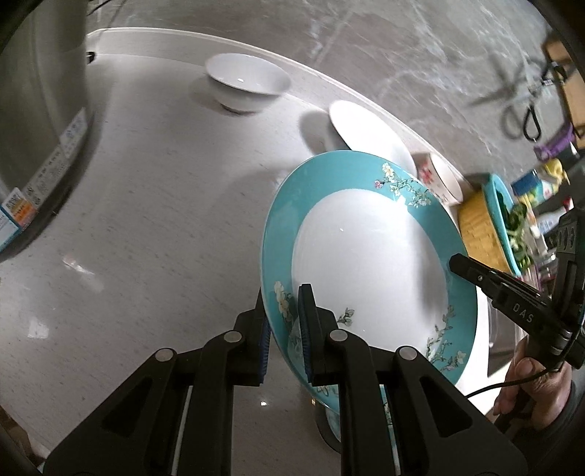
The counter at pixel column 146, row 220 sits 182 millimeters from the camera.
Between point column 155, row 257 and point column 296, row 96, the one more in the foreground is point column 155, row 257.
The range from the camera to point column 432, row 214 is 202 millimeters.
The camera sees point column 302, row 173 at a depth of 157 millimeters.
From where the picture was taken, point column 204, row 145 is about 245 millimeters away.
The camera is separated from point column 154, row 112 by 238 millimeters.
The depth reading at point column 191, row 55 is 316 millimeters.
